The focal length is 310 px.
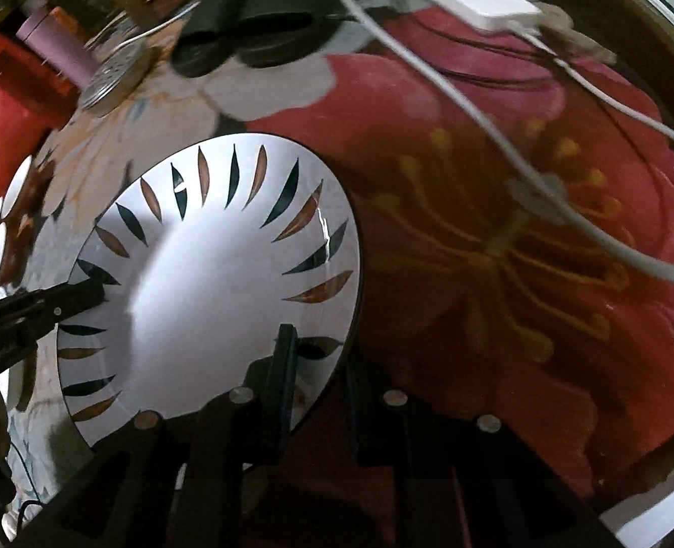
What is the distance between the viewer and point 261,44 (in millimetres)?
222

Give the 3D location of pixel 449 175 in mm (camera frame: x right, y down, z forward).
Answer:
(72, -61, 178)

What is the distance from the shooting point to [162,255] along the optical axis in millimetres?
177

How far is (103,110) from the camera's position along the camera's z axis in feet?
0.970

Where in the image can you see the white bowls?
(0, 241)

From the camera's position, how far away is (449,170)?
179 mm

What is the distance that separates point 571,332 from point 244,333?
180 mm

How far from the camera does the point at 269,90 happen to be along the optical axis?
0.231 meters

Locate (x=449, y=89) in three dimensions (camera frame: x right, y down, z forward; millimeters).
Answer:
(86, -134, 188)

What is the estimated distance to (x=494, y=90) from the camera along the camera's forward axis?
0.187m

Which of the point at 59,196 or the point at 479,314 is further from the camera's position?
the point at 59,196

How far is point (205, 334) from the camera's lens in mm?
151

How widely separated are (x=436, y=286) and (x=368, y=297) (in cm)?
3.8

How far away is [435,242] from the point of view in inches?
6.71

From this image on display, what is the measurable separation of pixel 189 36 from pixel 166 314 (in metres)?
0.323

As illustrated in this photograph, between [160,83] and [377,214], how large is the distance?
33.0 cm

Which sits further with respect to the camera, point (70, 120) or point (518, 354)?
point (70, 120)

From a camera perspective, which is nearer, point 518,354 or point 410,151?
point 518,354
